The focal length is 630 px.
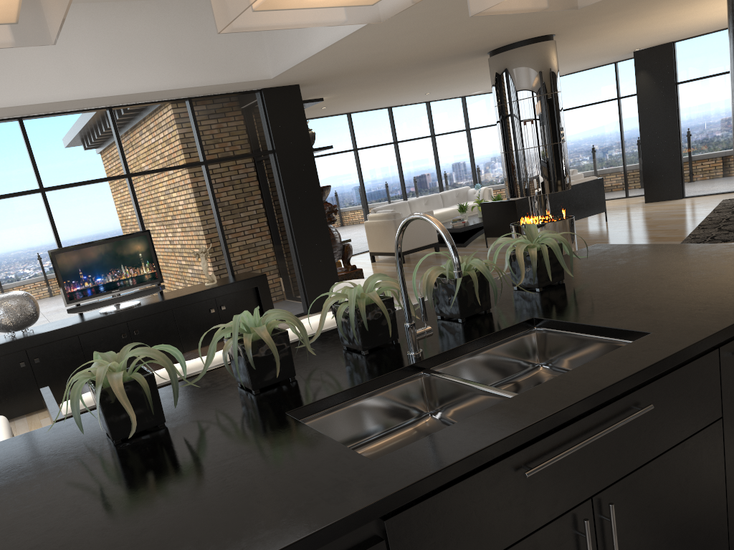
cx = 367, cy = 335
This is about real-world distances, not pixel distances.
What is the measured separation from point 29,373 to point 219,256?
2.44 m

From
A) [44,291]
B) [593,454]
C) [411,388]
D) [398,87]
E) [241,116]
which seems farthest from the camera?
[398,87]

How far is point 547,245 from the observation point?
244 centimetres

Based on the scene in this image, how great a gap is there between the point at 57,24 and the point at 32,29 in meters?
0.13

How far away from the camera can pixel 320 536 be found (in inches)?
41.1

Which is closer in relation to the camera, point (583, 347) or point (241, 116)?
point (583, 347)

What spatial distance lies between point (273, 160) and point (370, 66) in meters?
1.56

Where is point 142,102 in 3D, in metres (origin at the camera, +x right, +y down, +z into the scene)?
(-2.39, -2.49, 6.73)

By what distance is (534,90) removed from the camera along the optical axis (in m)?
7.70

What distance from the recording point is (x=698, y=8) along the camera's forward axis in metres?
7.77

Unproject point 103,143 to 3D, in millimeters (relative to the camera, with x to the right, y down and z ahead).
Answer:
(-2760, -2013, 6629)

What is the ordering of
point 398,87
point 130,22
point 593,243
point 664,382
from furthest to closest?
point 398,87 → point 593,243 → point 130,22 → point 664,382

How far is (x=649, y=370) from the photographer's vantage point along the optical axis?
1.45 meters

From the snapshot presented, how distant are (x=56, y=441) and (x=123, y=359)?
301mm

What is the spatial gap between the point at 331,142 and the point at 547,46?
5.58m

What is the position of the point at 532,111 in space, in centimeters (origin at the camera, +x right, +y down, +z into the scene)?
(203, -276, 777)

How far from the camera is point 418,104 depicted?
13.3 metres

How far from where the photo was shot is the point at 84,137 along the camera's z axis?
653cm

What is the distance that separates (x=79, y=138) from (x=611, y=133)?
10.8 meters

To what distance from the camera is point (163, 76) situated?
246 inches

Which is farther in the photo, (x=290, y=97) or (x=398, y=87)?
(x=398, y=87)

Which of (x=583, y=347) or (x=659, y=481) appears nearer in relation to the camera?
(x=659, y=481)

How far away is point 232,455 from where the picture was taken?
1410mm
